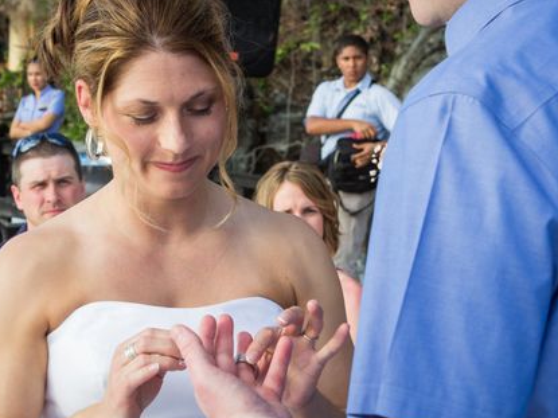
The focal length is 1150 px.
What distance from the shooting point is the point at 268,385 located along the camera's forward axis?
1.50 meters

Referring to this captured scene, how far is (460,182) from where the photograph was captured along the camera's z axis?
1175 millimetres

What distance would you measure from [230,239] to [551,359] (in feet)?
3.75

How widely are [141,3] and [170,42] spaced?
0.10 metres

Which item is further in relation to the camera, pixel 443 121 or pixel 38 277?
pixel 38 277

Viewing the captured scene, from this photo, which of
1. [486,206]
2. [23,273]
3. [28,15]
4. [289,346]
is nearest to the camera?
[486,206]

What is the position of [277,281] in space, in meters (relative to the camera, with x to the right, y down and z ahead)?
(0.00, 0.14, 2.28)

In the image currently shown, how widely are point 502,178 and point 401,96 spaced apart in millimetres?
10994

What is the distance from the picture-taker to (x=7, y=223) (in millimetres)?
6417

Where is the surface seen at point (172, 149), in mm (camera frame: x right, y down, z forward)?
(-194, -108, 2100)

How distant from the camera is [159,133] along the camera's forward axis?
2.11 metres

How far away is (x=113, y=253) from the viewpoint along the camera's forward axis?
2177 millimetres

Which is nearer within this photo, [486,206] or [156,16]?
[486,206]

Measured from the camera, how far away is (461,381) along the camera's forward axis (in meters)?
1.17

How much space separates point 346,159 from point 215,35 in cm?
546

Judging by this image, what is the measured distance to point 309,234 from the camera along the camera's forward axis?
2.38 m

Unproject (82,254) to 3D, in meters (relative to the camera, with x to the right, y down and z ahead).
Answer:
(-0.37, 0.09, 2.15)

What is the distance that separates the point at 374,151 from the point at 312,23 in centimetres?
606

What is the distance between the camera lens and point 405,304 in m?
1.19

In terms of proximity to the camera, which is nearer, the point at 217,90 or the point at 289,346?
the point at 289,346

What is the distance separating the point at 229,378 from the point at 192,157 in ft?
2.63

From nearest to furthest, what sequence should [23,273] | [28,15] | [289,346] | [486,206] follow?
[486,206] < [289,346] < [23,273] < [28,15]

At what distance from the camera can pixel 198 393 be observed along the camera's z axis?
4.64 feet
